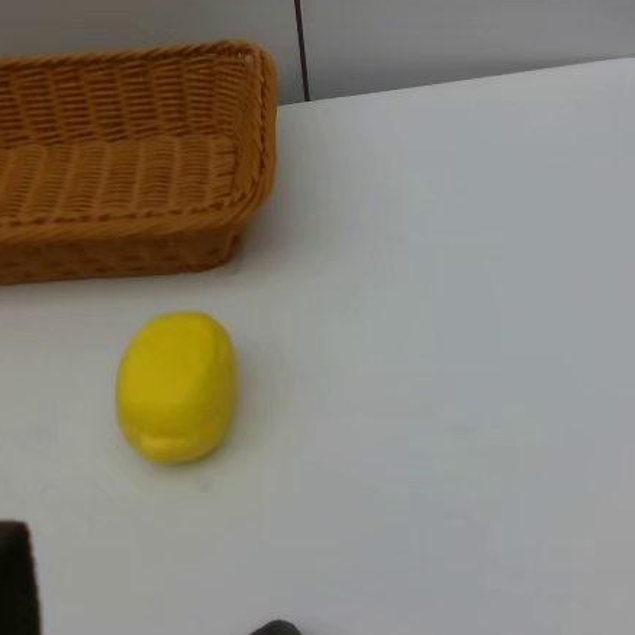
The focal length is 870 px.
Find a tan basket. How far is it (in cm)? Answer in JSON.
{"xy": [55, 155], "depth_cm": 65.2}
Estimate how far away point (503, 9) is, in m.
0.655
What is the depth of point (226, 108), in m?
0.637
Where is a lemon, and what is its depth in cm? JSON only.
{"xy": [176, 386], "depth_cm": 41.9}
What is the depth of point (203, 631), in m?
0.395
